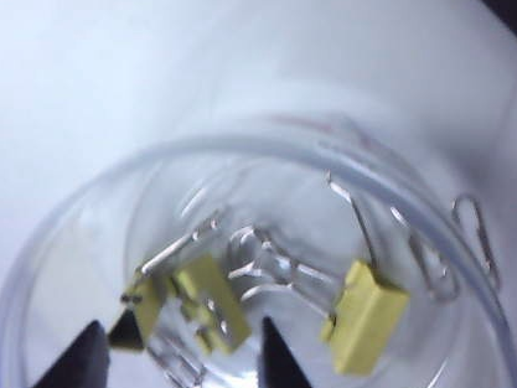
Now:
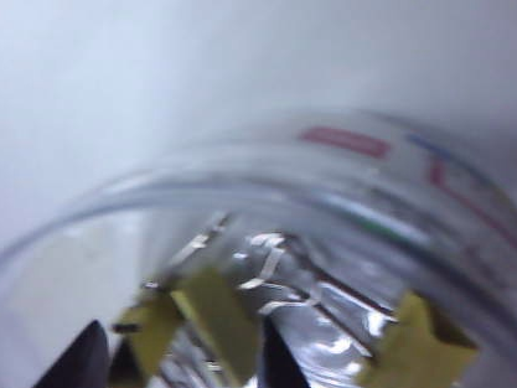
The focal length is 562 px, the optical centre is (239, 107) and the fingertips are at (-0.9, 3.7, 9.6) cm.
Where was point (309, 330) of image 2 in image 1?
[284, 305]
